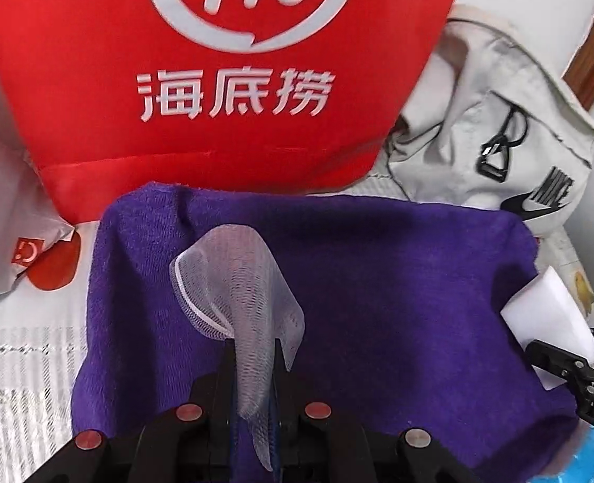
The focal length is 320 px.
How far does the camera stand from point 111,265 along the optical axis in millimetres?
135

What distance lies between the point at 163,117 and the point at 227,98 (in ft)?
0.105

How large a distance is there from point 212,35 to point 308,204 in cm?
10.8

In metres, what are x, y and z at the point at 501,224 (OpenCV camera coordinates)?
(0.188, -0.019, 0.252)

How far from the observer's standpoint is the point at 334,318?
0.621ft

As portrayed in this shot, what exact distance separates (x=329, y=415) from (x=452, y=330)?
175 mm

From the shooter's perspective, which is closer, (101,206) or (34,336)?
(34,336)

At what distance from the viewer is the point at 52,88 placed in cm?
10.0

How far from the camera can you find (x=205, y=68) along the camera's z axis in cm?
12.5

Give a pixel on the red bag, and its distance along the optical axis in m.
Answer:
[223,32], 0.112 m

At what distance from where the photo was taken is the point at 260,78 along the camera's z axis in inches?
5.47

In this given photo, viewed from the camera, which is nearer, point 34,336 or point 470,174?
point 34,336

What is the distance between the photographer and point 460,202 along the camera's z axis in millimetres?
247

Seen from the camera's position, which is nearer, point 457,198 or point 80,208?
point 80,208

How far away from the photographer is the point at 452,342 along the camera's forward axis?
205 mm

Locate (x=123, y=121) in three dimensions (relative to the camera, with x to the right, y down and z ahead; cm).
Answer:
(-8.1, -6.0, 13.1)

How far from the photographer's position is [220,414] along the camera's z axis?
0.228ft

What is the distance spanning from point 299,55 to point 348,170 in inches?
4.09
